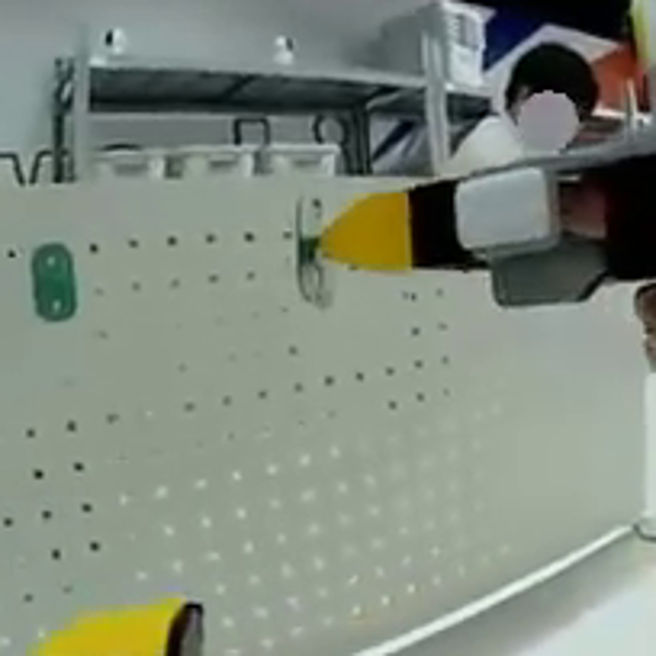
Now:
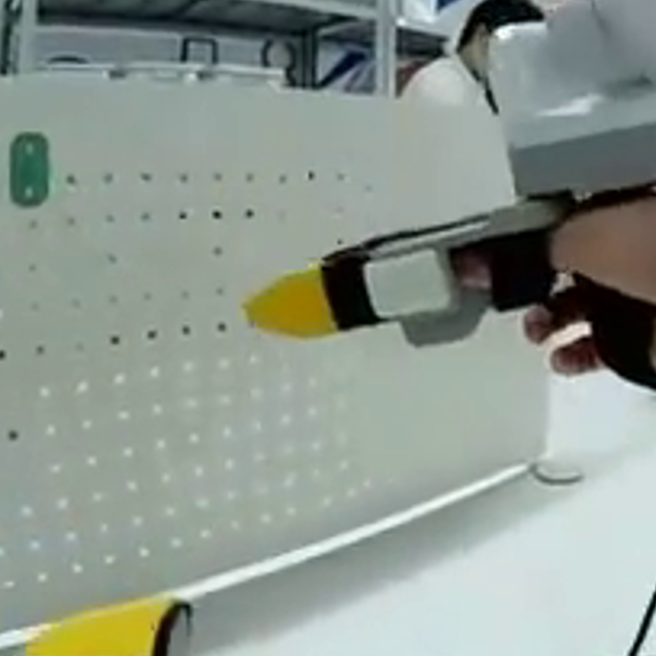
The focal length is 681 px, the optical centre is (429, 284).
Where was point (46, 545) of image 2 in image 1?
hidden
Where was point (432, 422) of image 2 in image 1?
[533, 493]
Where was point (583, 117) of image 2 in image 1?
moved
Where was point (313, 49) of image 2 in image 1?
[365, 122]
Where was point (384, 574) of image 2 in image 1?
[497, 646]
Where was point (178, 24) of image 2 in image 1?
[228, 105]
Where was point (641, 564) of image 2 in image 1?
out of view
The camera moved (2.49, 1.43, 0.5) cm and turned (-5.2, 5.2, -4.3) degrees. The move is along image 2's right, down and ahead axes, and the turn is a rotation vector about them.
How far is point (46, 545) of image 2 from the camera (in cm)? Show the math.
Match in image 1: hidden, so can't triangulate
Depth ≈ 38.0 cm
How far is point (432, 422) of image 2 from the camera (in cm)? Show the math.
Match in image 1: (533, 493)
Lens distortion: too large to triangulate
Depth ≈ 61.2 cm
